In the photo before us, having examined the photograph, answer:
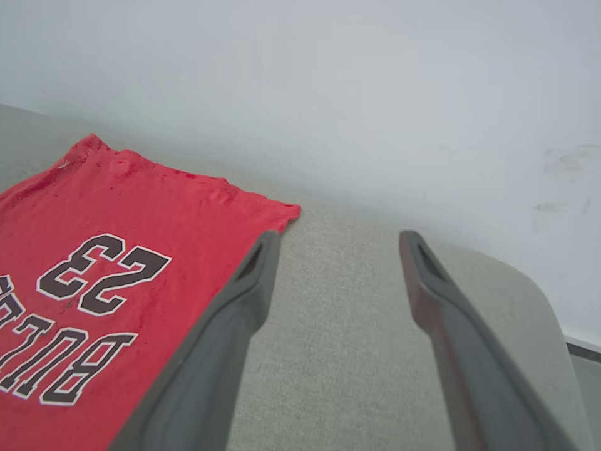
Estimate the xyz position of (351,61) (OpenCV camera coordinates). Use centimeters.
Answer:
(7.9, -25.4, 45.9)

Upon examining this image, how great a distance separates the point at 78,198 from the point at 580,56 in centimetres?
67.2

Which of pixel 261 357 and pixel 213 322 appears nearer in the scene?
pixel 213 322

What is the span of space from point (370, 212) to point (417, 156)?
0.155 m

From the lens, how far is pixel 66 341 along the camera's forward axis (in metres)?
0.276

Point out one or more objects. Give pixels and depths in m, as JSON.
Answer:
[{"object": "garment", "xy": [62, 251], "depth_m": 0.341}]

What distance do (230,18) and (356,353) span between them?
0.519 metres

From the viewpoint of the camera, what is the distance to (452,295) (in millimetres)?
74

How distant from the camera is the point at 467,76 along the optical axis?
0.411m

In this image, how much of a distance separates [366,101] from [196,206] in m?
0.310

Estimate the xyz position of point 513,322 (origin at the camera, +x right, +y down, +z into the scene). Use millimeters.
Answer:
(260, 120, 342)

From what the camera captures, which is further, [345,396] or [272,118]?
[272,118]

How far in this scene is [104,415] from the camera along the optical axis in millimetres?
240

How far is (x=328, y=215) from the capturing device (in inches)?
17.27

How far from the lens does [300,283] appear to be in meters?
0.342

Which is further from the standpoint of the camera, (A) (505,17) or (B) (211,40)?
(B) (211,40)

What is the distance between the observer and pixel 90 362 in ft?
0.871

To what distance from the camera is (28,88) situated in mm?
743
